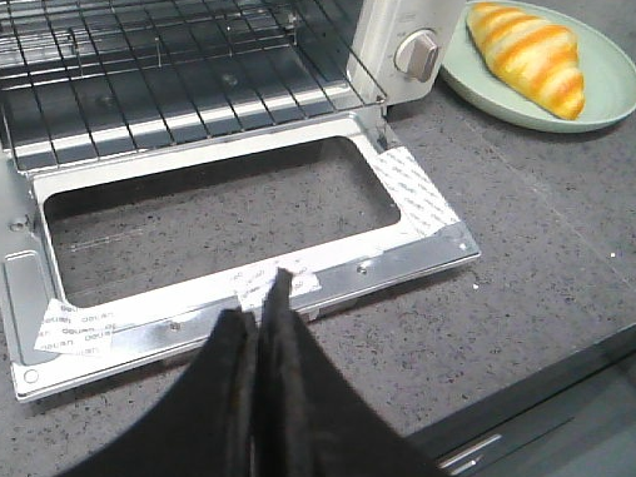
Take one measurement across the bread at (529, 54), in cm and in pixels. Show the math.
Real size ~ 6.7 cm
Edge pixels: (510, 86), (549, 22)
Apparent size = sqrt((549 - 510)**2 + (86 - 22)**2) = 75 px
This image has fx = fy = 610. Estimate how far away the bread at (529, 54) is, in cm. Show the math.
Depth = focal length * real size / apparent size = 610 * 6.7 / 75 = 54.5 cm
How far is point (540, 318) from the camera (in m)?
0.407
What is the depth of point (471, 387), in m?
0.367
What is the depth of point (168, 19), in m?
0.543
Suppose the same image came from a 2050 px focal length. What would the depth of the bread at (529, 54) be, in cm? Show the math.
Depth = focal length * real size / apparent size = 2050 * 6.7 / 75 = 183.1 cm
